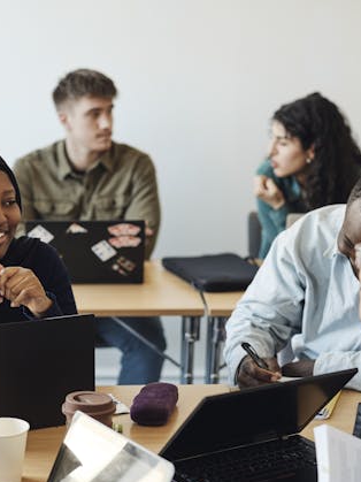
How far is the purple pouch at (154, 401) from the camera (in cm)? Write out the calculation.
Edge pixels: (130, 404), (177, 404)
Physical size ≈ 9.4 cm
Size in pixels = 177 − 130 = 47 px
Focal length ≈ 870 px
Distance = focal length × physical size ÷ size in pixels = 870 × 9.4 ÷ 47 = 174.0 cm
